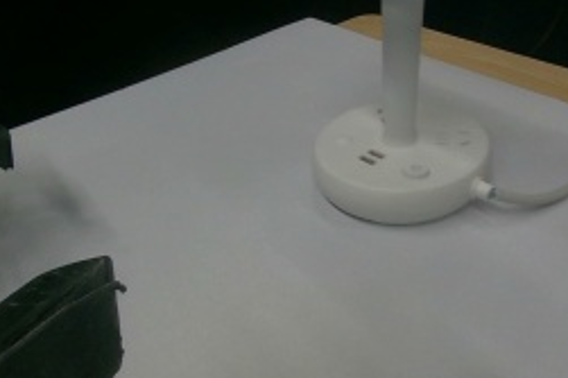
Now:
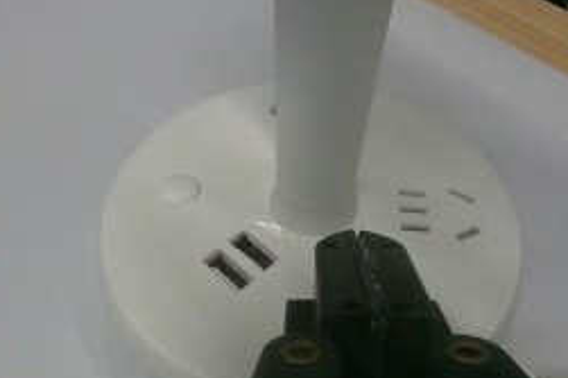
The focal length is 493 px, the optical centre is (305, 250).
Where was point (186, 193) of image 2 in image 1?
[346, 140]
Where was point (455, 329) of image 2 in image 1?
[458, 169]
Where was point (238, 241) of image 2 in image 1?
[369, 152]
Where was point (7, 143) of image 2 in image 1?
[252, 145]
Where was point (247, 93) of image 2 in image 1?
[366, 107]
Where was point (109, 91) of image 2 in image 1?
[293, 122]
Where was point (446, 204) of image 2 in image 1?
[456, 135]
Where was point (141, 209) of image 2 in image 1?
[329, 146]
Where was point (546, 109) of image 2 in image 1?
[523, 109]
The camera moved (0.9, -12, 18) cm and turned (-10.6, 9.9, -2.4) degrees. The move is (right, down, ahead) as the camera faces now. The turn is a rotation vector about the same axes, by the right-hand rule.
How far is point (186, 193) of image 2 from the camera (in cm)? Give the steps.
Same point in image 1: (346, 140)
Lens distortion: small
Without the rotation = (346, 140) rotated by (10.6, -9.9, 2.4) degrees = (267, 39)
Parallax in y = 39 - 193 = -154 px
Pixels from centre = 39 - 250 = -211 px
Depth = (focal length * move down - pixels from centre * move ahead) / parallax = (493 * (-12) - (-211) * 18) / (-154) = (-5916 - (-3798)) / (-154) = -2118 / (-154) = 13.8 cm
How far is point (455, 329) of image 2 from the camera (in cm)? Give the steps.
Same point in image 1: (458, 169)
Lens distortion: small
Without the rotation = (458, 169) rotated by (10.6, -9.9, 2.4) degrees = (378, 81)
Parallax in y = 81 - 329 = -248 px
Pixels from centre = 81 - 250 = -169 px
Depth = (focal length * move down - pixels from centre * move ahead) / parallax = (493 * (-12) - (-169) * 18) / (-248) = (-5916 - (-3042)) / (-248) = -2874 / (-248) = 11.6 cm
